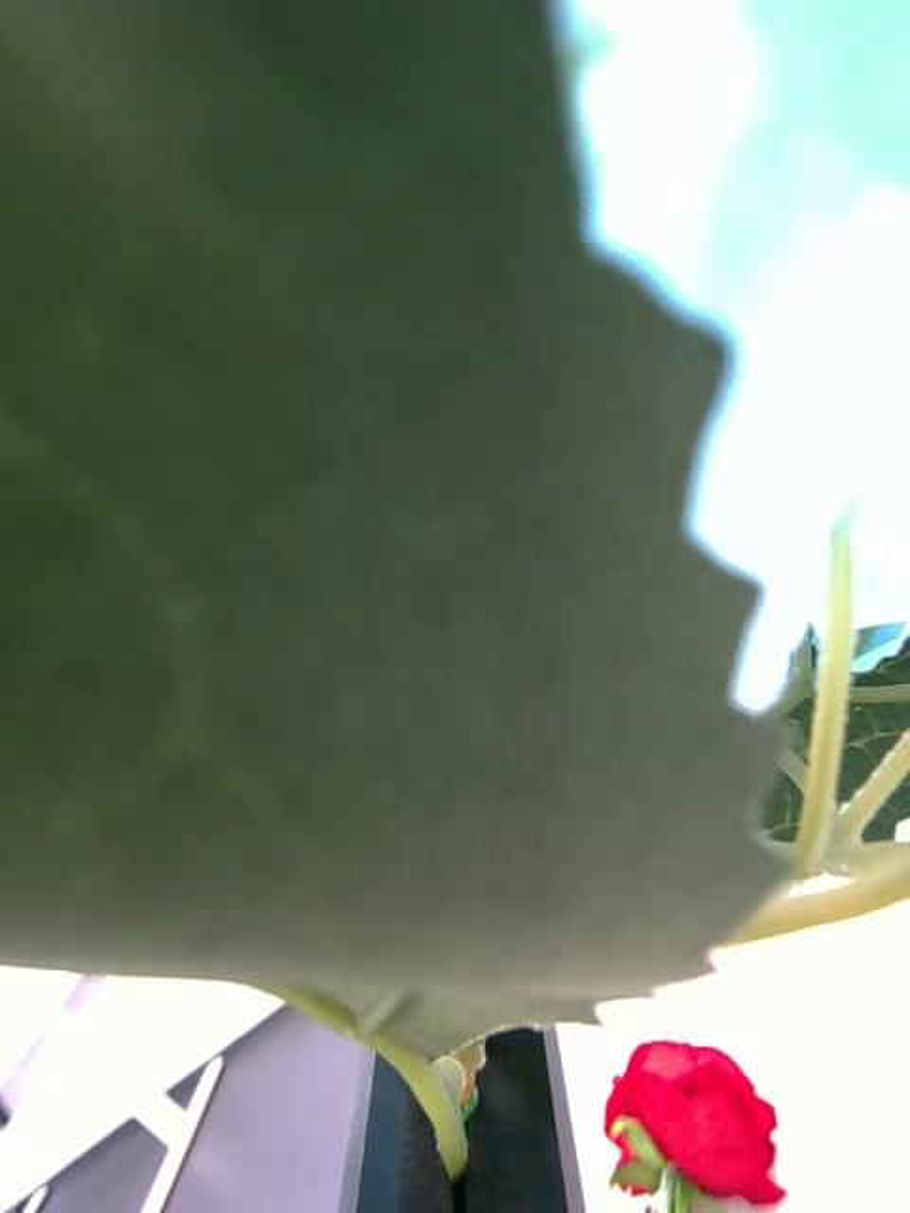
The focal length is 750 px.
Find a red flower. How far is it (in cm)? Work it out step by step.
Location: (706, 1119)
Endpoints: (679, 1171), (740, 1070)
Size in the image = √((740 - 679)² + (1171 - 1070)²) = 118 px
Actual size ≈ 5.7 cm
Depth = focal length × actual size / size in the image = 750 × 5.7 / 118 = 36.2 cm
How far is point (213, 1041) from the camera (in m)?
2.886
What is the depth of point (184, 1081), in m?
2.902
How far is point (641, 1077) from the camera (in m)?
0.383
